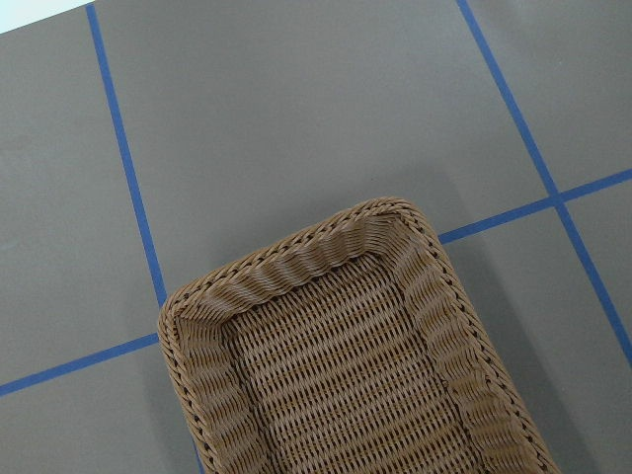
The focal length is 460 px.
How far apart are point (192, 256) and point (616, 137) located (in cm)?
44.4

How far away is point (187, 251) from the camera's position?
1.521 ft

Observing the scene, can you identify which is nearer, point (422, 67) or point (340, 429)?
point (340, 429)

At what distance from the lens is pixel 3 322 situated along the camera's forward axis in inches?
17.99

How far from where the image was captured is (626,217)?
442mm

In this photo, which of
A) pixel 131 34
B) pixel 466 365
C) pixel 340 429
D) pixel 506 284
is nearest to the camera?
pixel 466 365

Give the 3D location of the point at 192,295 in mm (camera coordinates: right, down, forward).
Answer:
(-104, 48, 386)

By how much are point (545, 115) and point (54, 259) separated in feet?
1.724

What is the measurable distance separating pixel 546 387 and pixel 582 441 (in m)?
0.052

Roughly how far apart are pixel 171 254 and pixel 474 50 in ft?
1.263

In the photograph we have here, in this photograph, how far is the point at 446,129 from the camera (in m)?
0.475

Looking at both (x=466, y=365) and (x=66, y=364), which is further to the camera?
(x=66, y=364)

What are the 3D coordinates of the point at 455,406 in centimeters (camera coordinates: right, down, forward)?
(12.3, 14.7, 40.3)

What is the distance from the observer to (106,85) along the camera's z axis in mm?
511

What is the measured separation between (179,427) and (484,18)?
0.525m

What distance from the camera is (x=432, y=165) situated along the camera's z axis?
0.467 metres

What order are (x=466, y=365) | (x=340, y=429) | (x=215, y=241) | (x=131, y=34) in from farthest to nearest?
(x=131, y=34)
(x=215, y=241)
(x=340, y=429)
(x=466, y=365)

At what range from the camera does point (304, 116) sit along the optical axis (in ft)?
1.602

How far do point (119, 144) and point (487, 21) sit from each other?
42.0cm

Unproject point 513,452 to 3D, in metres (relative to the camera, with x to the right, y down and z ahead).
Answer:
(0.155, 0.167, 0.358)

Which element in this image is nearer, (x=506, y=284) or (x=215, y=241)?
(x=506, y=284)

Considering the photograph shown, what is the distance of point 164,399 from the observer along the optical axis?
0.435 m

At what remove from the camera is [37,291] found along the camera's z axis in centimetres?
46.3
